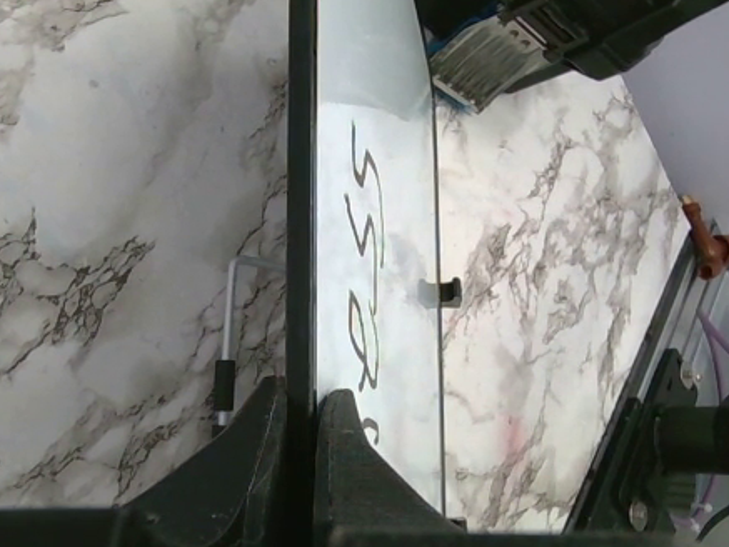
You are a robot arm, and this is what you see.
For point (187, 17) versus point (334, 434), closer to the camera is point (334, 434).
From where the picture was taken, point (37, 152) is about 0.292 m away.
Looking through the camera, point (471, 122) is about 0.522 m away.
